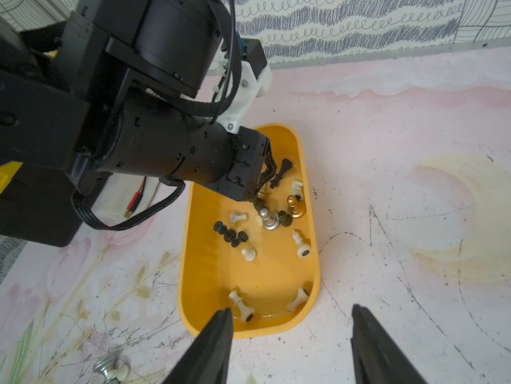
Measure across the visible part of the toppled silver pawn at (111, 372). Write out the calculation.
Physical size ≈ 3.7 cm
Edges: (99, 360), (120, 381)
Size in the image = √((120 − 99)² + (381 − 360)²) = 30 px
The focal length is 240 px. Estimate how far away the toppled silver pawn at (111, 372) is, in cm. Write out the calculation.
Depth = focal length × physical size / size in the image = 240 × 3.7 / 30 = 29.6 cm
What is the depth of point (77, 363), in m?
0.341
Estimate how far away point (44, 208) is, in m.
0.404
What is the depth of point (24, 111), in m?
0.105
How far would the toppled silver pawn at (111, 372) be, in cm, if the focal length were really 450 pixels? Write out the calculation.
Depth = focal length × physical size / size in the image = 450 × 3.7 / 30 = 55.5 cm
